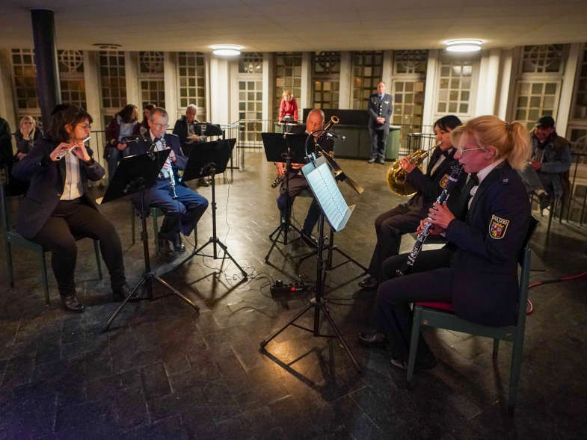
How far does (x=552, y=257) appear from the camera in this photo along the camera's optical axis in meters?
4.24

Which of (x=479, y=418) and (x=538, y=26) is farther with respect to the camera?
(x=538, y=26)

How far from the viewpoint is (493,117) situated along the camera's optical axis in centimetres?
207

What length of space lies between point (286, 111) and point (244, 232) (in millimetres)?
5707

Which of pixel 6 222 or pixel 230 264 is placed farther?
pixel 230 264

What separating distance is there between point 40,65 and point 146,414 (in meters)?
4.60

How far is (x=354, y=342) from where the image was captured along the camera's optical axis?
2.78 metres

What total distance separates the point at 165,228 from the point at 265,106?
8.63 m

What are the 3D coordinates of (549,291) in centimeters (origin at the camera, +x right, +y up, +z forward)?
(205, -58, 352)

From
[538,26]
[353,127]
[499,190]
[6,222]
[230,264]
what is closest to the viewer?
[499,190]

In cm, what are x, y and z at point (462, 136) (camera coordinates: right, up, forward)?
(82, 41, 214)

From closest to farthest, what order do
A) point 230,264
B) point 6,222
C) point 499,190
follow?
point 499,190, point 6,222, point 230,264

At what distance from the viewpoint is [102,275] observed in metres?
3.69

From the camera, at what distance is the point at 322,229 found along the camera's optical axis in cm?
255

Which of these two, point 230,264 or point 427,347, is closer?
point 427,347

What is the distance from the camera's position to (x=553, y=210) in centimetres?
542

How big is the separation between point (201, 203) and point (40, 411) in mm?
2273

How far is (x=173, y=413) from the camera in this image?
2.12 m

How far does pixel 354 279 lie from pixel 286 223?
3.15ft

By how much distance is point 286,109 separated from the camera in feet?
32.5

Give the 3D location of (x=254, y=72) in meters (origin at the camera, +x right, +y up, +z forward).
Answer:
(-1.07, 4.03, 12.02)

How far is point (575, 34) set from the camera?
680cm

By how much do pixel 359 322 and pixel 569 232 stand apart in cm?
338
